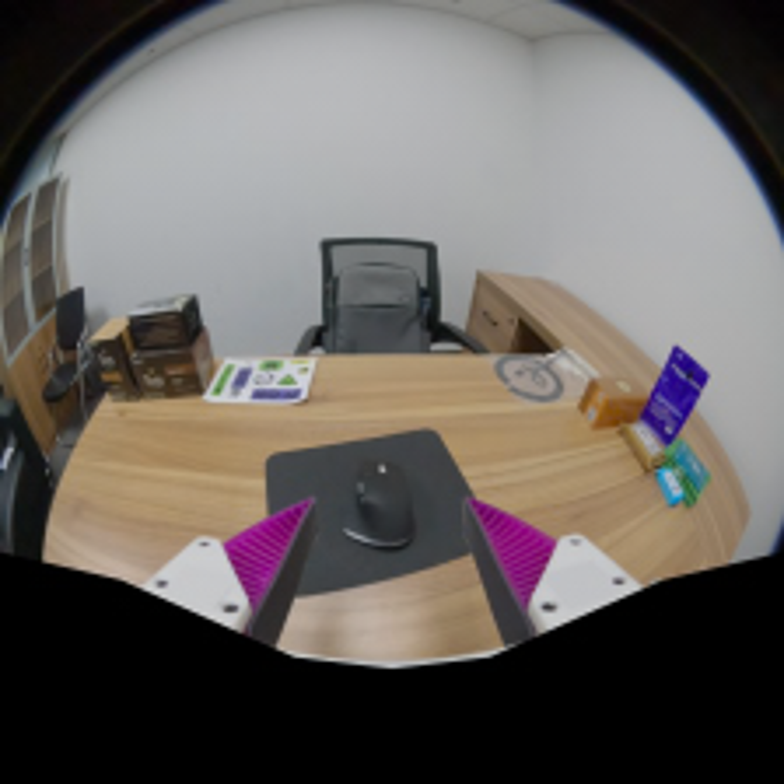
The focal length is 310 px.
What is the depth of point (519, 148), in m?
1.20
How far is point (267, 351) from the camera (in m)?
1.79
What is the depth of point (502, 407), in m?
0.53
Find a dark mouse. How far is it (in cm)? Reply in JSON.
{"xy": [386, 505], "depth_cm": 33.0}
